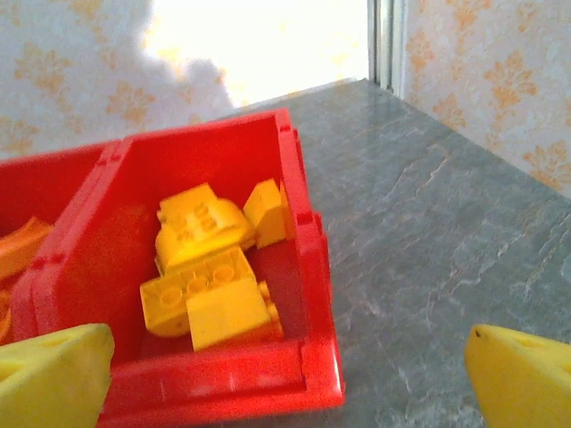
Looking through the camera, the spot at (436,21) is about 390 mm away.
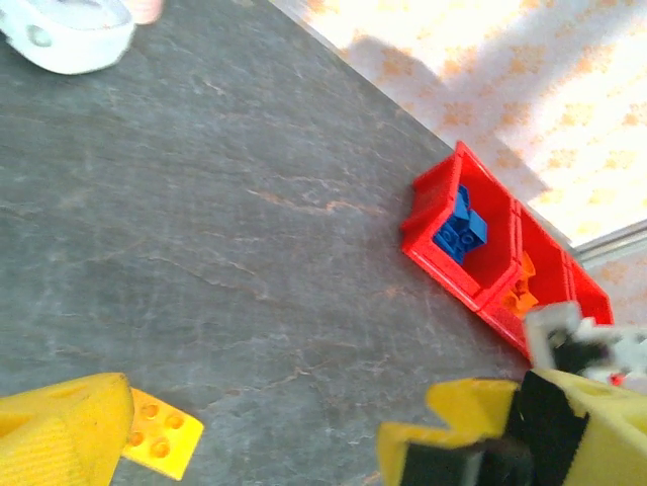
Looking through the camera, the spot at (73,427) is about 77 mm away.
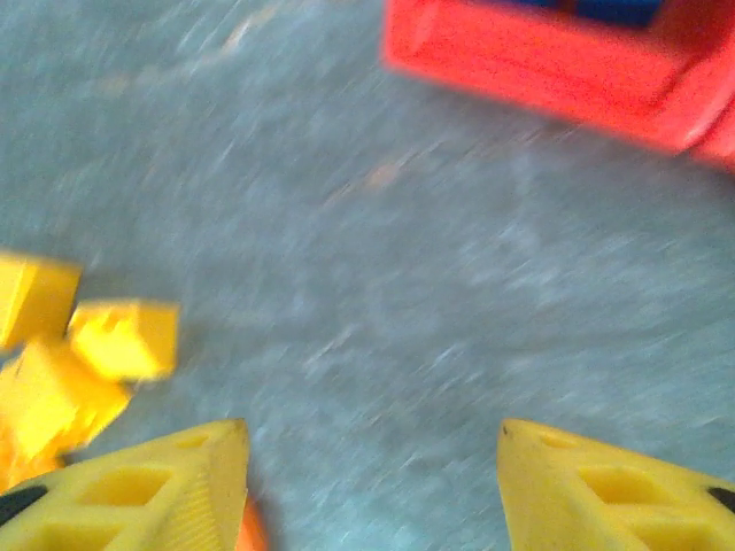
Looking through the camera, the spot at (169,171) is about 231 mm away.
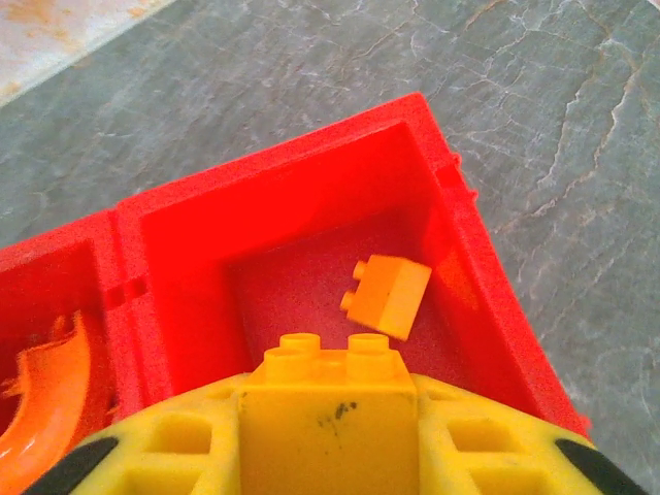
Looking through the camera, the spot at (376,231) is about 209 mm away.
